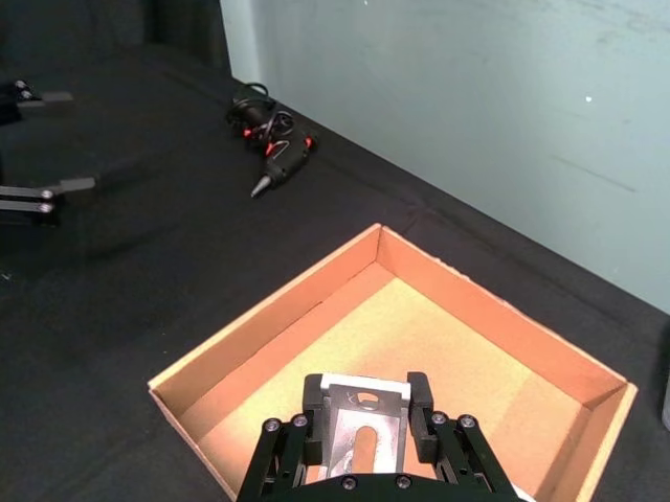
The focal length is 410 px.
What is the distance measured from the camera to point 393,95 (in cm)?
75.4

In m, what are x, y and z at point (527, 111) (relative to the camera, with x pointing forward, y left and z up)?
(0.596, -0.280, 0.205)

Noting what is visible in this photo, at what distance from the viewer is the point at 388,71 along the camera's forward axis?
734 millimetres

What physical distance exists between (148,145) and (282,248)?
0.730ft

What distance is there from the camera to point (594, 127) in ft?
1.78

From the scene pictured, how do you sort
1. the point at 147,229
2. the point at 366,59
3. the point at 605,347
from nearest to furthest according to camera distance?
1. the point at 605,347
2. the point at 147,229
3. the point at 366,59

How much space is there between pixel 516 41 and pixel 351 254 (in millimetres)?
448

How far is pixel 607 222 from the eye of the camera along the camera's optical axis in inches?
23.17

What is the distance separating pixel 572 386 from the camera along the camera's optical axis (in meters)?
0.27

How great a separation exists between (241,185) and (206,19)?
0.59m

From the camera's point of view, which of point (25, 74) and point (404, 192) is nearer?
point (404, 192)

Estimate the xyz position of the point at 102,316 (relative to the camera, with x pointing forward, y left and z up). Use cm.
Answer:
(29.7, 16.9, -4.7)

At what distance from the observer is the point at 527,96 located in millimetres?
585

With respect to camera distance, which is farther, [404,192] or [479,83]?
[479,83]

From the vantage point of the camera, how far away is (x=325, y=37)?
2.632 ft

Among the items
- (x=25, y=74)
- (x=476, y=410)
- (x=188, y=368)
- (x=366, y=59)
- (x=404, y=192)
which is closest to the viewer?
(x=188, y=368)

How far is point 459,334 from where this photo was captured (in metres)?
0.31

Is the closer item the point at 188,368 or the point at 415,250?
the point at 188,368

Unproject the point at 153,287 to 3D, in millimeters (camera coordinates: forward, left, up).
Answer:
(320, 141, -27)

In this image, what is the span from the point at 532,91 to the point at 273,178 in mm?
408

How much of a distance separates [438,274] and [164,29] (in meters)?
0.75

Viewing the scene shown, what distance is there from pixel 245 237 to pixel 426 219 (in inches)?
6.79

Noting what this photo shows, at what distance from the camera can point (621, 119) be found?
0.52m
